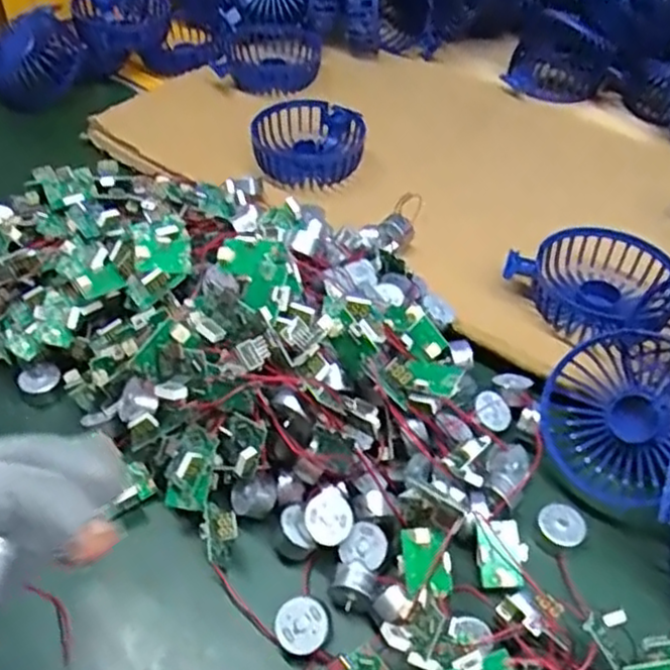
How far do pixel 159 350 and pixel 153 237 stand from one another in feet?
0.305

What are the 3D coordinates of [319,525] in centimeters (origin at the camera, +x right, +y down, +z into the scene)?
(-0.7, 9.0, 33.2)

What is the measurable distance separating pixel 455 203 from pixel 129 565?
0.335m

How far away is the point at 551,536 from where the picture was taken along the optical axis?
0.351 metres

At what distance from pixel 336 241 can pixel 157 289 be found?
0.124 metres

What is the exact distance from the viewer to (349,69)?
0.709 meters

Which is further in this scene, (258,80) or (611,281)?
(258,80)

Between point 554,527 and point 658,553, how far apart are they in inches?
2.27

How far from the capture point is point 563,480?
38.5 centimetres

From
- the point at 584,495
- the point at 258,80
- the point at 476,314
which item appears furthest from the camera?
the point at 258,80

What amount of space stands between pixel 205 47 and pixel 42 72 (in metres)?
0.157

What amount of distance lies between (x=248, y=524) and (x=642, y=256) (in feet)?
1.001

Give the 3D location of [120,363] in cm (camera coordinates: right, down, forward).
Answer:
(-11.4, 1.5, 37.5)

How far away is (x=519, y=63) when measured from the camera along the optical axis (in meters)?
0.685

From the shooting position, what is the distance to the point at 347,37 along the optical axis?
2.285 ft

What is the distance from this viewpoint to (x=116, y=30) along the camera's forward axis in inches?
26.77

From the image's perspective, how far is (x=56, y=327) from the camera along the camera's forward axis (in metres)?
0.402

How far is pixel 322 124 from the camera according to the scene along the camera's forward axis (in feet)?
1.932

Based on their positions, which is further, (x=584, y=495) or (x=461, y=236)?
(x=461, y=236)

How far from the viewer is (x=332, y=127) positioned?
0.586 metres

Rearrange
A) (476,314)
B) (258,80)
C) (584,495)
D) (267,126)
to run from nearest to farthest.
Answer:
(584,495)
(476,314)
(267,126)
(258,80)

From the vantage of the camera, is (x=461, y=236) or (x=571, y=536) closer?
(x=571, y=536)

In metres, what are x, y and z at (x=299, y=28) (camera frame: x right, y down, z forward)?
(-0.036, -0.310, 0.711)
